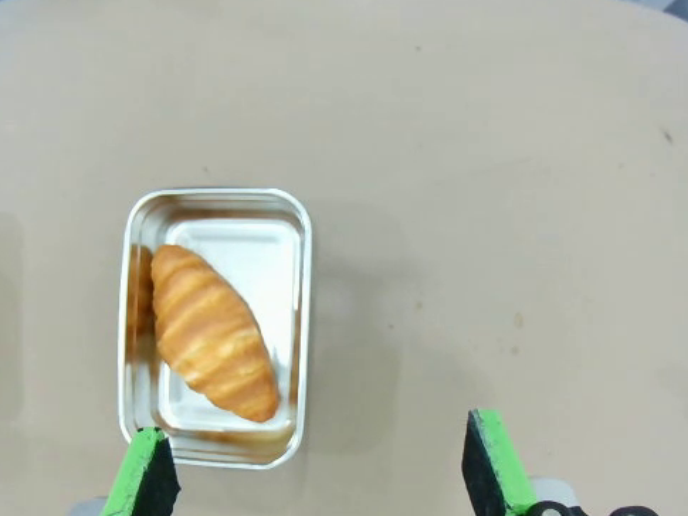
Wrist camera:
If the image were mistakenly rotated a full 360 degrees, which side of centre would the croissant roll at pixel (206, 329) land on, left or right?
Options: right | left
left
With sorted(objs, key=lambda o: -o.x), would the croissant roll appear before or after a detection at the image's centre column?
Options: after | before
after
